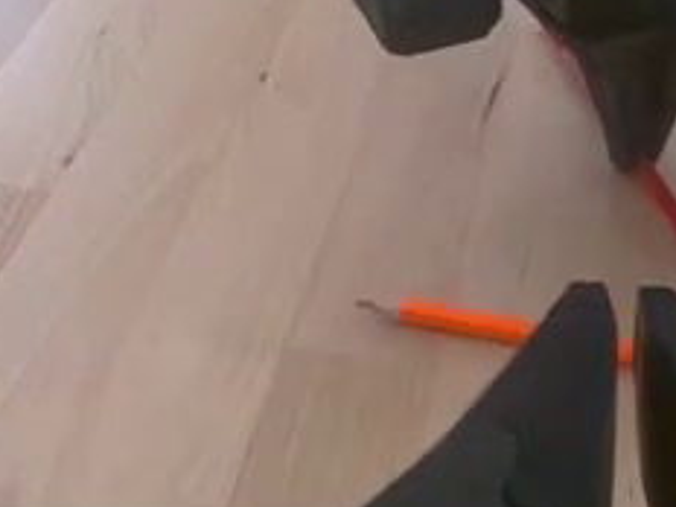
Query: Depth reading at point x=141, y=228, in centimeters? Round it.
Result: 33
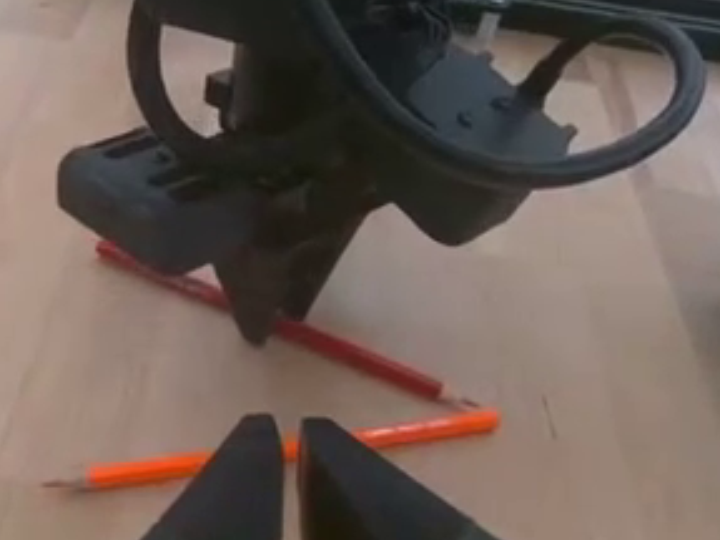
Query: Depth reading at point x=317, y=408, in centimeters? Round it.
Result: 32
